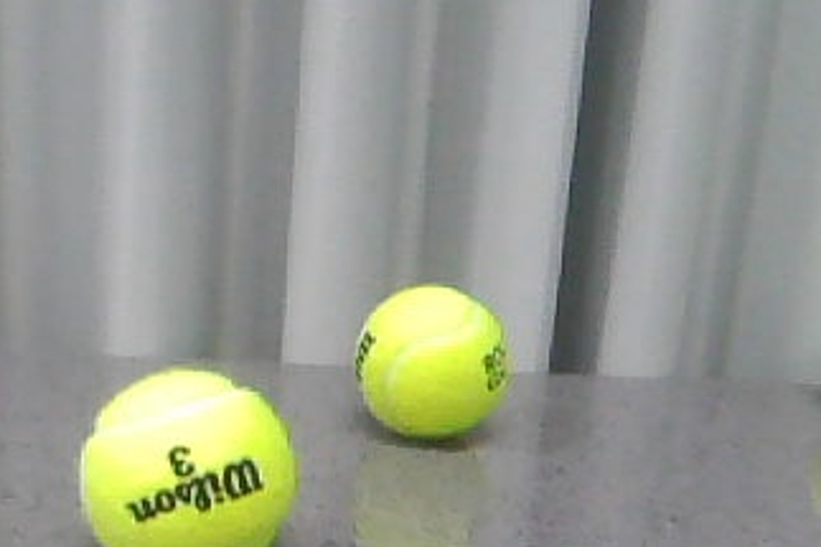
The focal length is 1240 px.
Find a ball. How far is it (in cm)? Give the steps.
Position in the image: (189, 471)
Edge pixels: (80, 475), (296, 475)
Size in pixels = 296 − 80 = 216 px
Actual size ≈ 6.7 cm
Distance = focal length × actual size ÷ size in pixels = 1240 × 6.7 ÷ 216 = 38.5 cm
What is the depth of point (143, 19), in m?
0.623
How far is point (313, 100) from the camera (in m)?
0.644
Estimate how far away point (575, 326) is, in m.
0.696
